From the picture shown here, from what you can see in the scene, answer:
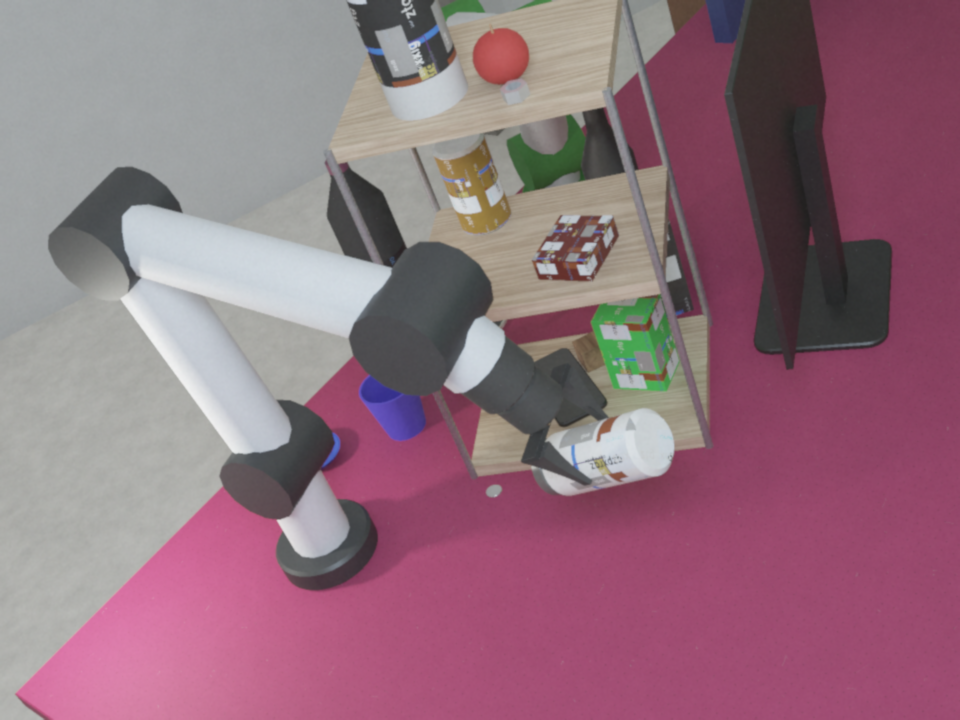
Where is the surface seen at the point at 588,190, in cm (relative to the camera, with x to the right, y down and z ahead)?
(13.6, -21.2, 162.8)

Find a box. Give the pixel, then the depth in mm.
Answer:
(575, 248), 1484 mm

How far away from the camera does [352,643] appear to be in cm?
153.5

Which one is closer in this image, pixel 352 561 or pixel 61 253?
pixel 61 253

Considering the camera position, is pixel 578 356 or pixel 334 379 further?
pixel 334 379

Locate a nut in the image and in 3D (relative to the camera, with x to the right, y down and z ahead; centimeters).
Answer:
(515, 91), at (3.6, -27.3, 132.3)

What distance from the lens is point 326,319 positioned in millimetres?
1217

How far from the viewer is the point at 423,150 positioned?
4169 mm

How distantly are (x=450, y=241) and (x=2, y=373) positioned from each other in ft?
8.864

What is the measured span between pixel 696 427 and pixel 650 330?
13.2 cm

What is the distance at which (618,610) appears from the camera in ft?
4.750

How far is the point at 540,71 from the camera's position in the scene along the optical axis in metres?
1.370

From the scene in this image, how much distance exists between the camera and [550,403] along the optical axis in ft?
4.069

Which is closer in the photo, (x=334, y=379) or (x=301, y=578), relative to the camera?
(x=301, y=578)

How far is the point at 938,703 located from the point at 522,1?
3.371 metres

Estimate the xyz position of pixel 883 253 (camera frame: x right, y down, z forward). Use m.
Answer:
(0.545, -0.144, 1.754)

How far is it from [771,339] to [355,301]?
27.71 inches

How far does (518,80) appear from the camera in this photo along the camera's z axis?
4.394 ft

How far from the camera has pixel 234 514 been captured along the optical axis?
70.23 inches
